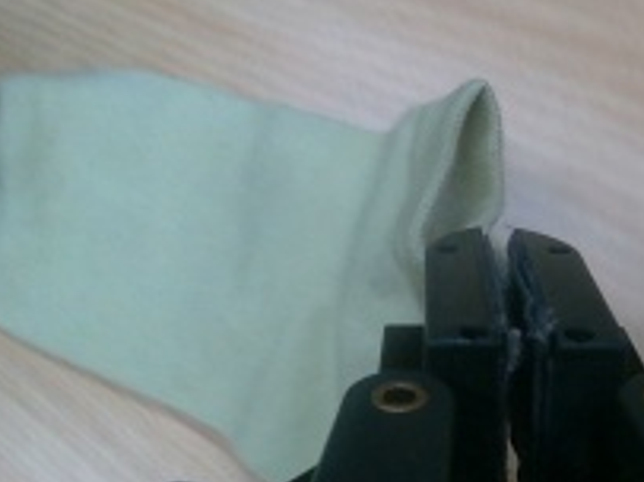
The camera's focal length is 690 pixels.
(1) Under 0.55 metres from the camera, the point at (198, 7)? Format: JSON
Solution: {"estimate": true}
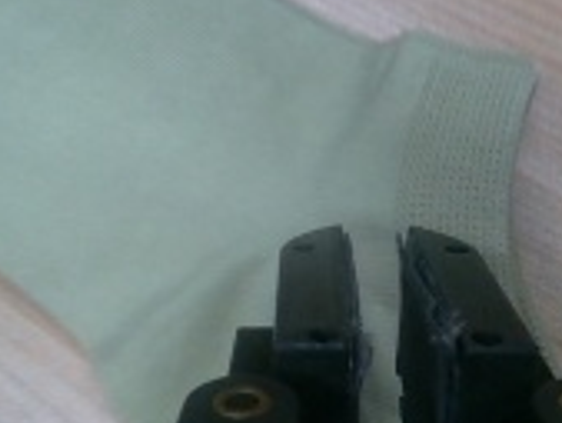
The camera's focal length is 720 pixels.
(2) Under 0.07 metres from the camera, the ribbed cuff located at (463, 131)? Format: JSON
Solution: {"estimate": false}
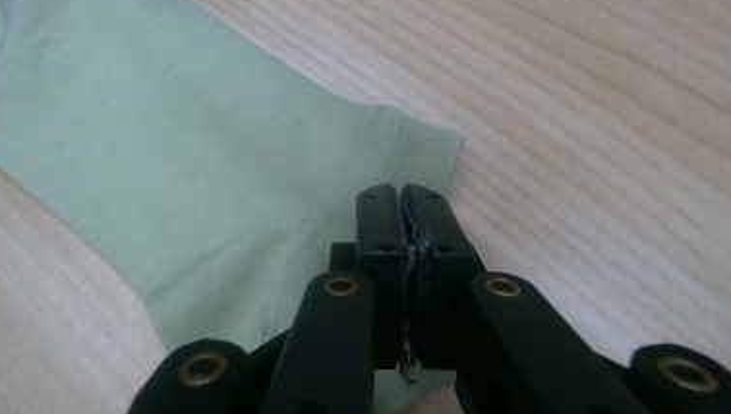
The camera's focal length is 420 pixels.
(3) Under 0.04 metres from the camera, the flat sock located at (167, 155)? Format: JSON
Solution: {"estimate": false}
